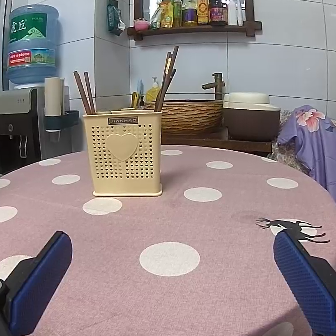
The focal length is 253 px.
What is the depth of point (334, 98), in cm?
121.2
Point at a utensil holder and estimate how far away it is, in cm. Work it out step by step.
Position in the image: (124, 154)
Edges: (122, 110), (122, 196)
Span in pixels = 196 − 110 = 86 px
Actual span ≈ 15.9 cm
Depth = focal length × actual span / span in pixels = 253 × 15.9 / 86 = 46.8 cm
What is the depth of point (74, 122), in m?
1.10
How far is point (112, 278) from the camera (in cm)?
24.8
